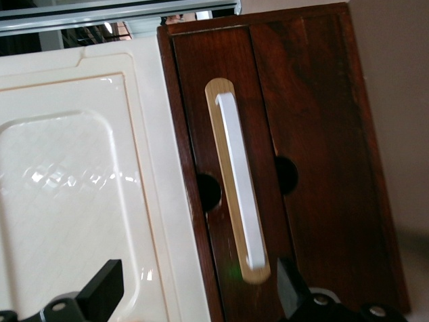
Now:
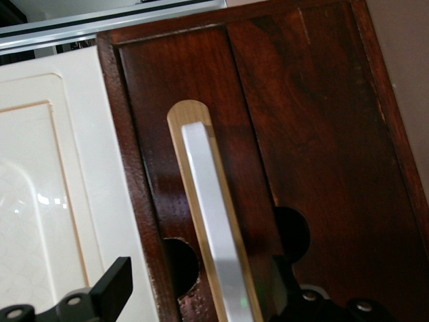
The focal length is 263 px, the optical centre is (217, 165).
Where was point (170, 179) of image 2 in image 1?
[204, 132]
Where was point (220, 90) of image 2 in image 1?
[243, 73]
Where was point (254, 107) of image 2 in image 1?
[265, 86]
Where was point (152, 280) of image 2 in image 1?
[189, 199]
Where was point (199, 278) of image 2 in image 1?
[221, 201]
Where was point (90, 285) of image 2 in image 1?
[146, 200]
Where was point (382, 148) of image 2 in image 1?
[353, 121]
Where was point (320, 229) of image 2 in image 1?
[305, 173]
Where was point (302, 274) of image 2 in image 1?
[291, 203]
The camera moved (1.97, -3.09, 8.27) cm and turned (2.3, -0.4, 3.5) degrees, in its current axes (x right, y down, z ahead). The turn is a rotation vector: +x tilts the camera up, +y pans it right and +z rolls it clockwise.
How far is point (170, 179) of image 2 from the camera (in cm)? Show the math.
In image 1: (204, 132)
Lens distortion: small
Corrected for the turn = (204, 132) rotated by (-2.3, 0.4, -3.5) degrees = (204, 143)
Shift in y = 143 - 179 = -36 px
Pixels from centre = 143 - 165 = -22 px
Depth = (focal length * move down - pixels from centre * move ahead) / shift = (263 * (-3.09) - (-22) * 8.27) / (-36) = (-812.67 - (-181.94)) / (-36) = -630.73 / (-36) = 17.5 cm
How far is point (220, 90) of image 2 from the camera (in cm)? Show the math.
In image 1: (243, 73)
Lens distortion: small
Corrected for the turn = (243, 73) rotated by (-2.3, 0.4, -3.5) degrees = (239, 83)
Shift in x = 239 - 220 = 19 px
Pixels from centre = 239 - 217 = 22 px
Depth = (focal length * move right - pixels from centre * move ahead) / shift = (263 * 1.97 - 22 * 8.27) / 19 = (518.11 - 181.94) / 19 = 336.17 / 19 = 17.7 cm
